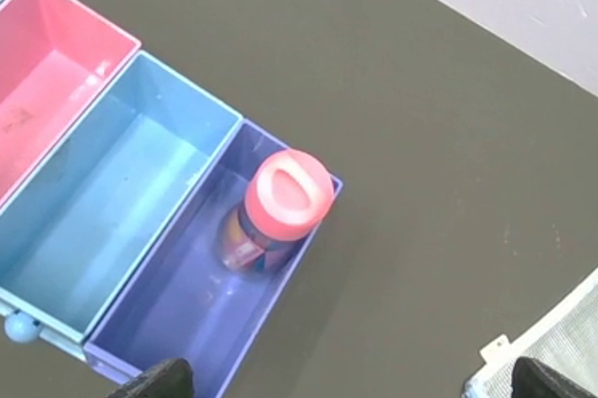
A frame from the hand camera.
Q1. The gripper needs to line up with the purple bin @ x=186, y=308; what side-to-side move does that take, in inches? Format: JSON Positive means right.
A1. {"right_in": -5}

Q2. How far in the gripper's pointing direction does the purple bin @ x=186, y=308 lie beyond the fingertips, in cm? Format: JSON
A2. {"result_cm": 17}

